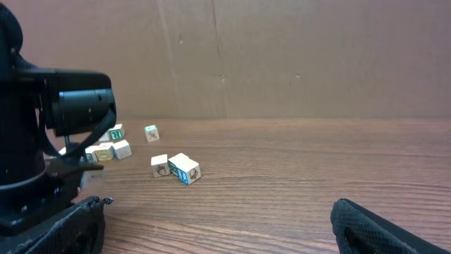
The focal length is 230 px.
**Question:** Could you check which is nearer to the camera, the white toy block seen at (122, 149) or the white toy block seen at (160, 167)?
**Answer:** the white toy block seen at (160, 167)

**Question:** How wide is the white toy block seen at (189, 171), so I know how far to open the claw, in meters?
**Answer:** approx. 0.040 metres

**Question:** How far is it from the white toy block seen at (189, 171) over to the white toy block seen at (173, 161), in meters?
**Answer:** approx. 0.046 metres

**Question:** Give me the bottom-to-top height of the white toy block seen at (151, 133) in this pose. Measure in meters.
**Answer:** approx. 0.032 metres

